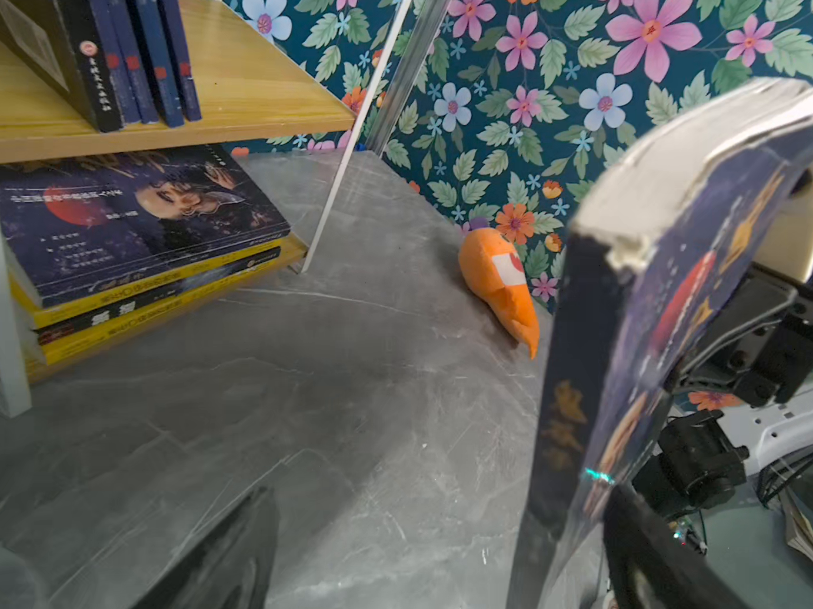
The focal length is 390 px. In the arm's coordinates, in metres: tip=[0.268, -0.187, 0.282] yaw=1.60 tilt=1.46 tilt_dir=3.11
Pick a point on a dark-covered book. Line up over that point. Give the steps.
Dark-covered book: at (623, 318)
Going straight down, the gripper lands at: (440, 511)
Offset right in the picture ≈ 0.002 m
Offset up in the picture ≈ 0.001 m
Picture right, in the arm's axes = (cos(yaw), sin(yaw)) = (cos(1.60), sin(1.60)) = (-0.029, 1.000)
Picture up, in the arm's axes = (-sin(yaw), cos(yaw)) = (-1.000, -0.029)
Move = offset right × picture right + offset up × picture up = 0.002 × (-0.029, 1.000) + 0.001 × (-1.000, -0.029) = (-0.001, 0.002) m
New position = tip + move = (0.268, -0.187) + (-0.001, 0.002) = (0.267, -0.185) m
Length of the move = √((-0.001)² + 0.002²) = 0.002 m
Lined up already (within 0.02 m)? 0.002 < 0.02, so yes
